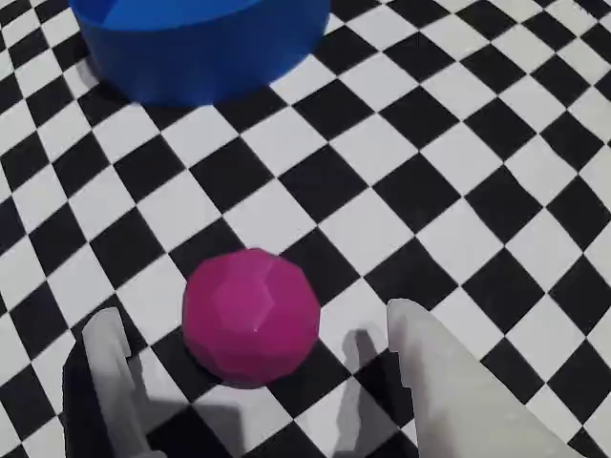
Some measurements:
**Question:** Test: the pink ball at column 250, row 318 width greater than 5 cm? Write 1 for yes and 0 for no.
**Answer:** 0

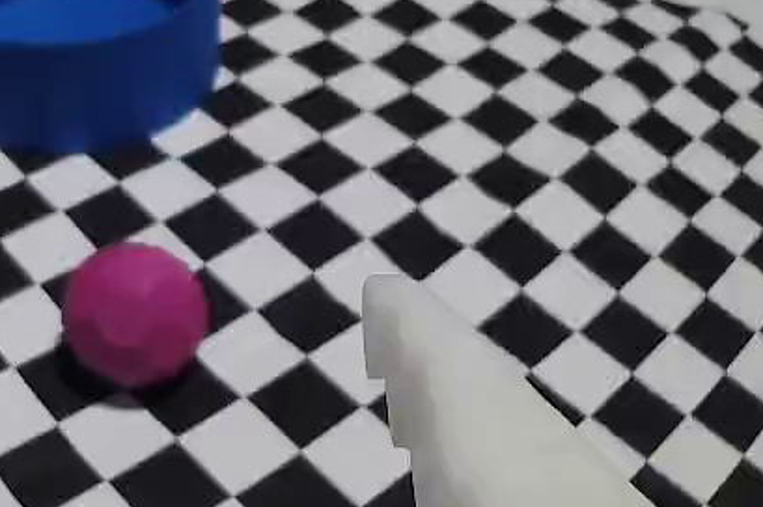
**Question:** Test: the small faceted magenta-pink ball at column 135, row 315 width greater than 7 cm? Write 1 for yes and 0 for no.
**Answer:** 0

